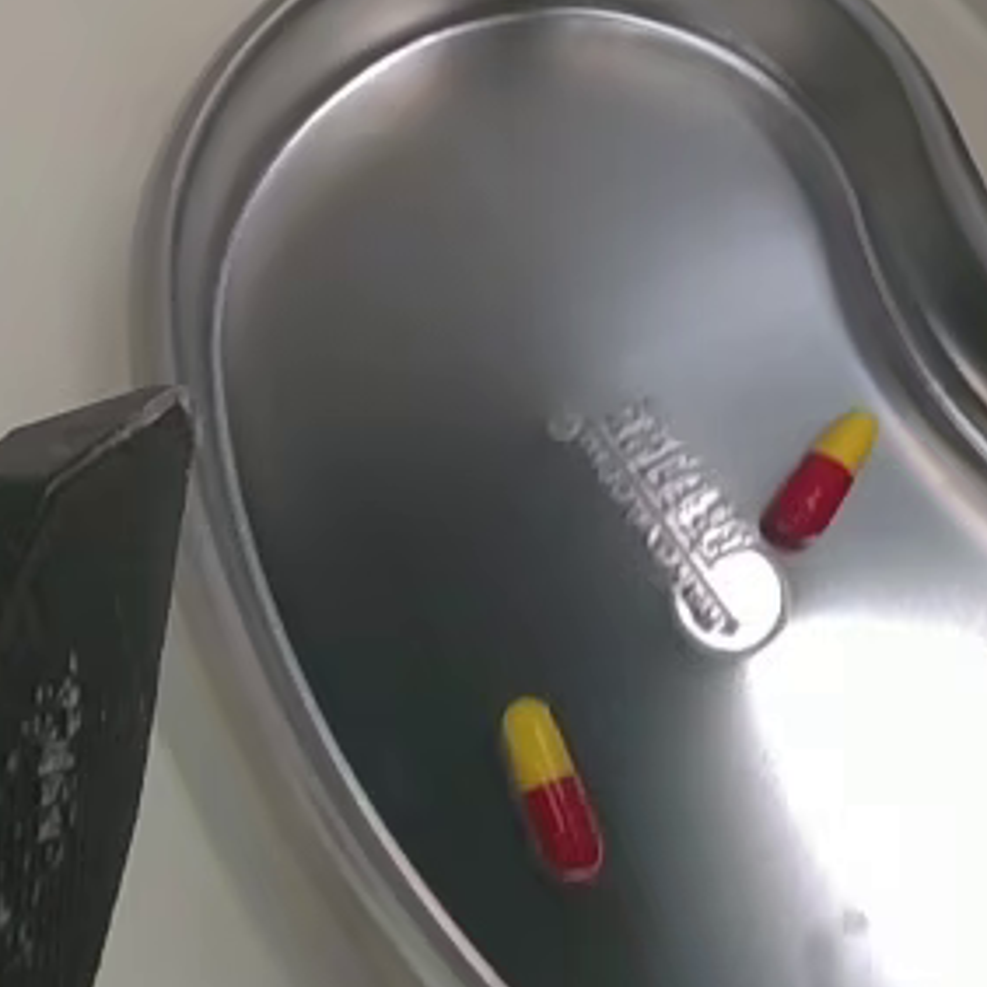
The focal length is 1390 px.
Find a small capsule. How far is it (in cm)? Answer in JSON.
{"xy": [558, 810], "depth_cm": 16.7}
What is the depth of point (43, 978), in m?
0.069
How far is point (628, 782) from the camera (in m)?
0.170
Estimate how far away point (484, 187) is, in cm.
20.0
